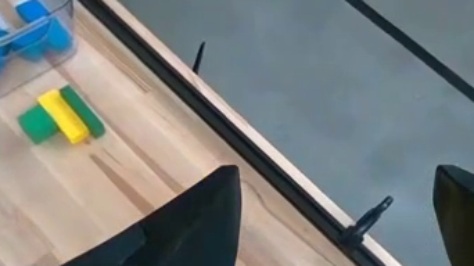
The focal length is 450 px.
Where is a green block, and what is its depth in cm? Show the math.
Position in the image: (75, 100)
Edges: (64, 86), (101, 134)
Span in pixels = sqrt((101 - 64)^2 + (134 - 86)^2) = 61 px
Actual span: about 7.9 cm
Distance = focal length * actual span / span in pixels = 450 * 7.9 / 61 = 58.3 cm
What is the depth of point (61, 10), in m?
0.634
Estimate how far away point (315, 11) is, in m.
2.068
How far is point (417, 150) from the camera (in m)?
1.776
